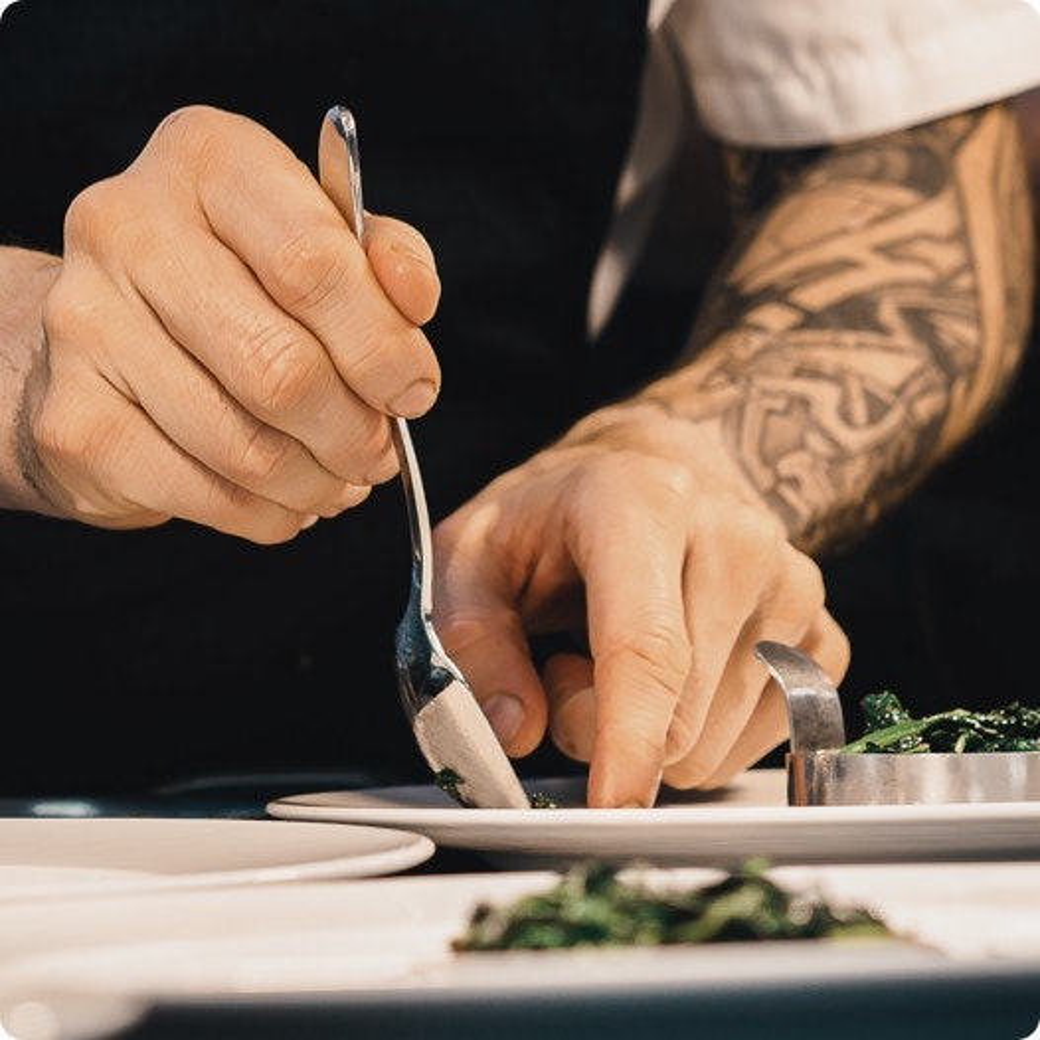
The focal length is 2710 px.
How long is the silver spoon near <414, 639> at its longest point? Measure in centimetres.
I'd guess 17.5 cm.

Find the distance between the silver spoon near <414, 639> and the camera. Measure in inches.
It's about 27.6 in away.

